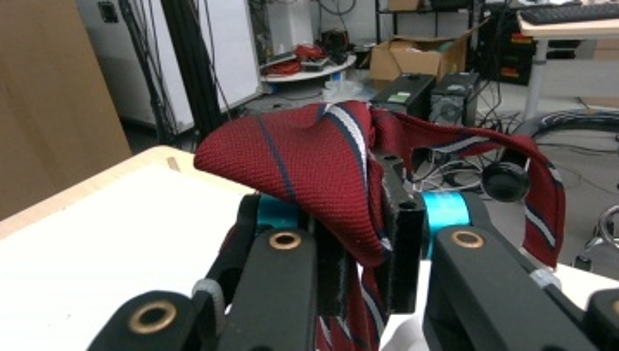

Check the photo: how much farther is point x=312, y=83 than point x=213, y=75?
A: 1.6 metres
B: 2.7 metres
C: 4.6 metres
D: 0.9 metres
A
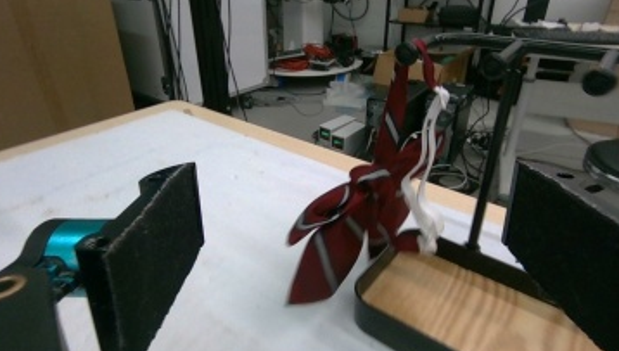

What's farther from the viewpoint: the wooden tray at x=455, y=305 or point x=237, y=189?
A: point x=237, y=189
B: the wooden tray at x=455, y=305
A
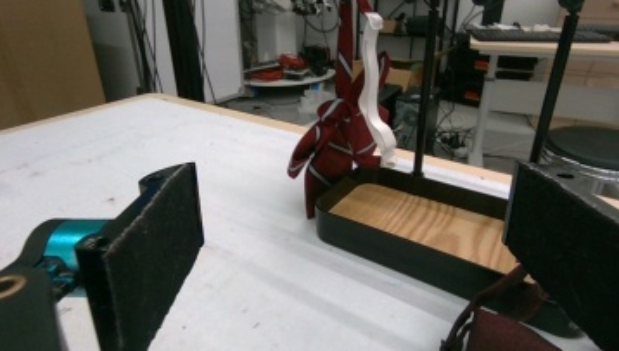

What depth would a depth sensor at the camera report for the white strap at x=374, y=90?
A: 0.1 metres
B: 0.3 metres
B
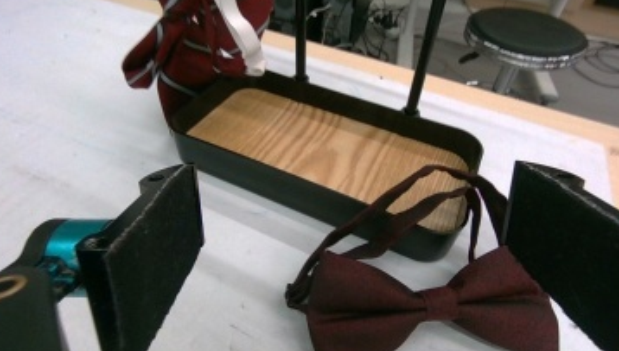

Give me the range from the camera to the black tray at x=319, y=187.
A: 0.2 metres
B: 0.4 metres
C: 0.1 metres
A
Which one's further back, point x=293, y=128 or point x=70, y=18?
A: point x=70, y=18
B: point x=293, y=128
A
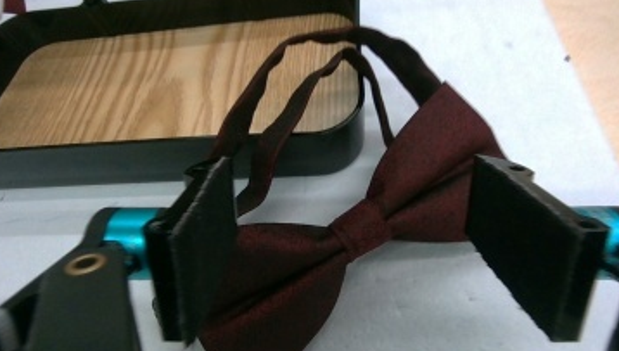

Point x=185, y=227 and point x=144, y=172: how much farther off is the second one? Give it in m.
0.1 metres
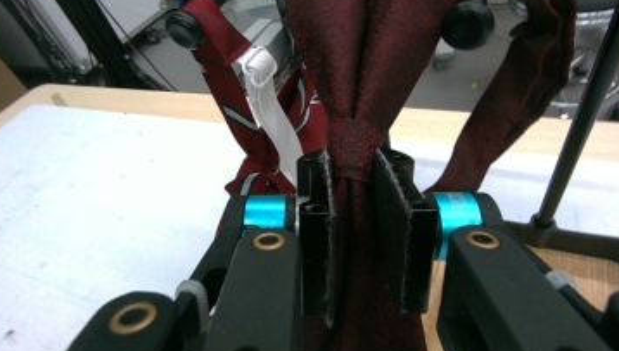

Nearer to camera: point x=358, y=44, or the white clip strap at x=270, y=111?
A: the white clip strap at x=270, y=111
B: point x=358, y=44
B
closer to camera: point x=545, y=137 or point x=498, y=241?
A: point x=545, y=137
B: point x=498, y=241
B
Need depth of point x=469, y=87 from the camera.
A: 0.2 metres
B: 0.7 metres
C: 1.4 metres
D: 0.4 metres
C
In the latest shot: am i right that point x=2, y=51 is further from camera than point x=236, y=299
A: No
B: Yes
B
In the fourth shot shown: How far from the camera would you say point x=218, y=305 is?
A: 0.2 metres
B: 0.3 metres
A
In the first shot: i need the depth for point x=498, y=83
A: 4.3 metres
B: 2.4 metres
B
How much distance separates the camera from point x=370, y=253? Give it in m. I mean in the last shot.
0.1 metres
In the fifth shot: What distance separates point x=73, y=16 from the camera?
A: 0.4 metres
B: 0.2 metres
B
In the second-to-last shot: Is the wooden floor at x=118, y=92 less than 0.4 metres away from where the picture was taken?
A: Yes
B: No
A
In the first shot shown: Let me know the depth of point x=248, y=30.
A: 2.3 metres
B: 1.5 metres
A
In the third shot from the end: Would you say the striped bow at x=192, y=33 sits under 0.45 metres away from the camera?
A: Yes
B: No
A
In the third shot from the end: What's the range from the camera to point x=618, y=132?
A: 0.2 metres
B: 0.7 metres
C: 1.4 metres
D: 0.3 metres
D
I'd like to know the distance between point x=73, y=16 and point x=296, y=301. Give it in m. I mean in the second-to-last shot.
0.2 metres
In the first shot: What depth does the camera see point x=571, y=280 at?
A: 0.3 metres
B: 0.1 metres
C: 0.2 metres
A
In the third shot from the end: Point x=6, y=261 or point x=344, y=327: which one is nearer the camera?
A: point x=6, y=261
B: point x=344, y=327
B
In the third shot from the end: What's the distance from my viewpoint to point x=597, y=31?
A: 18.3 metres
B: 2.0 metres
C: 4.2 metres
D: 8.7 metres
B
